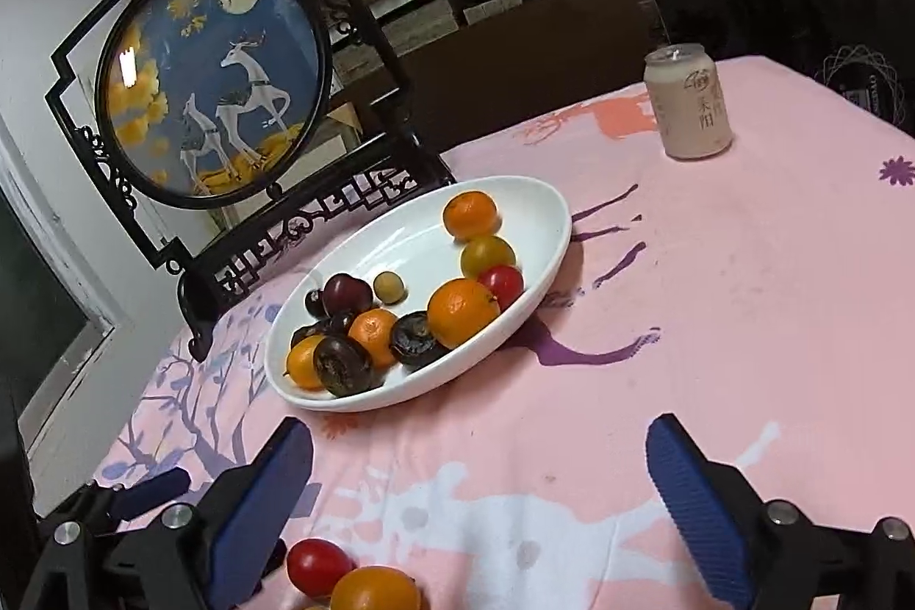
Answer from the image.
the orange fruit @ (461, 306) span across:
3.8cm
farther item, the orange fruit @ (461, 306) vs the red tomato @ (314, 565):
the orange fruit
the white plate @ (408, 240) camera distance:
42.4cm
